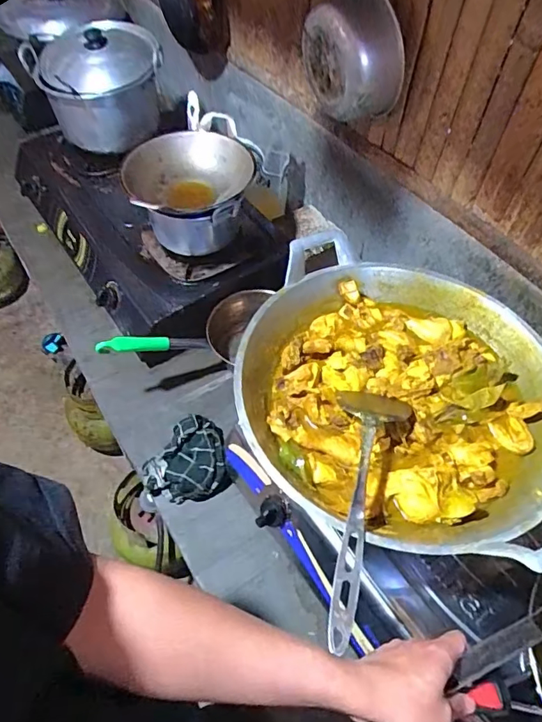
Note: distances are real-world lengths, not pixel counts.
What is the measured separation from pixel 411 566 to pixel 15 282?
166.2cm

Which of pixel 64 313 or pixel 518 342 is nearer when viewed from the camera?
pixel 518 342

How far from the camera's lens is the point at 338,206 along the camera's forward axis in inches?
40.73

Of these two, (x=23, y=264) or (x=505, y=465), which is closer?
(x=505, y=465)

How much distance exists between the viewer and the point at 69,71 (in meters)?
1.029

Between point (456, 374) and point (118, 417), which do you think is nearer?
point (456, 374)

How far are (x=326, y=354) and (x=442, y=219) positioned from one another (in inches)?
12.63

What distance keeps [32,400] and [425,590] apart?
145.9 centimetres

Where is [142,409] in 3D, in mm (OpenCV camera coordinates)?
(-237, 89, 902)

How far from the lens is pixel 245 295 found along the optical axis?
0.941 m

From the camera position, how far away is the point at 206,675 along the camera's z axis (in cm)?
36.6

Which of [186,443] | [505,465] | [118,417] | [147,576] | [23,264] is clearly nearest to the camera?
[147,576]

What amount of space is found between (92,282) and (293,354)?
54.4 cm

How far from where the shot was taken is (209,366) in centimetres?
95.1

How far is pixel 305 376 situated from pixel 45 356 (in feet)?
4.379

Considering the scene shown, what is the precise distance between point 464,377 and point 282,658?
441 millimetres

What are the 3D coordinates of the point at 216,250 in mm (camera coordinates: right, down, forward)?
(-104, -212, 932)

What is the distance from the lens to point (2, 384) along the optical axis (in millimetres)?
1698

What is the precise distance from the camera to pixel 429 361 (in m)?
0.688

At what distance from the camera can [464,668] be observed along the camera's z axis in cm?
45.3

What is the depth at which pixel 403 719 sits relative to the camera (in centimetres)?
39.0

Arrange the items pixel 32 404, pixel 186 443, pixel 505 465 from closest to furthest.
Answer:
1. pixel 505 465
2. pixel 186 443
3. pixel 32 404

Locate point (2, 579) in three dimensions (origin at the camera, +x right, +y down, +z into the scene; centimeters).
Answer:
(-14.7, 12.0, 26.7)
